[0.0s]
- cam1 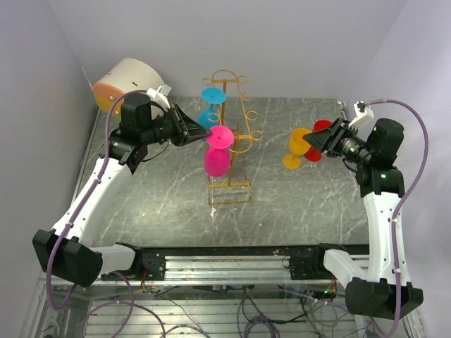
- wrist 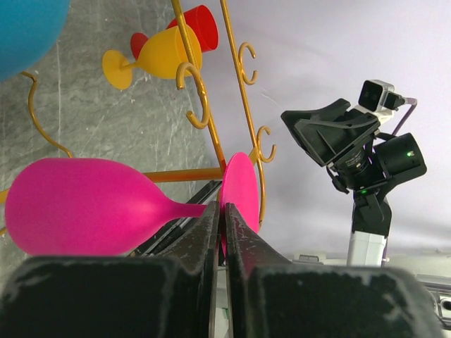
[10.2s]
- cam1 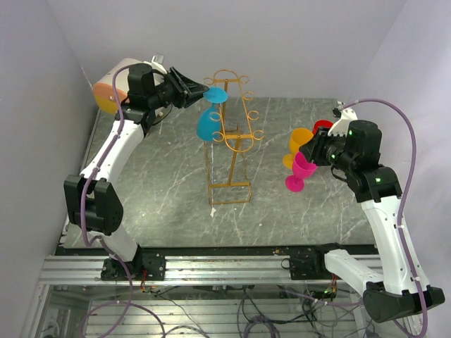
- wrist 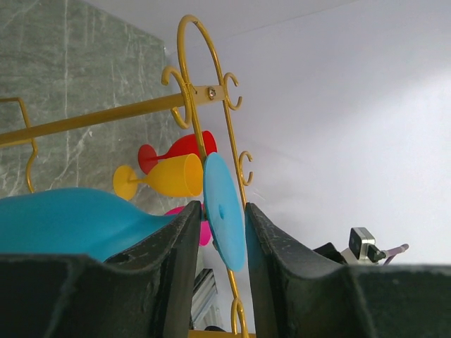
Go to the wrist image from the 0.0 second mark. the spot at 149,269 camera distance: 36 mm.
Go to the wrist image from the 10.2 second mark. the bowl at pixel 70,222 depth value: 166 mm.
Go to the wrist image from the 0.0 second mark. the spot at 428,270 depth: 797 mm.
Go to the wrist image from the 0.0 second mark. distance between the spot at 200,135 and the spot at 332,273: 790 mm.
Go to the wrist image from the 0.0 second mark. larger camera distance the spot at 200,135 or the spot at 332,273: The spot at 200,135.
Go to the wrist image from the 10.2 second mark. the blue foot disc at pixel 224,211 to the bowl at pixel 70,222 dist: 94 mm.
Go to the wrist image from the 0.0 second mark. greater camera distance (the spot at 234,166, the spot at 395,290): The spot at 234,166.
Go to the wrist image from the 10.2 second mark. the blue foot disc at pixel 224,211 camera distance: 175 mm.
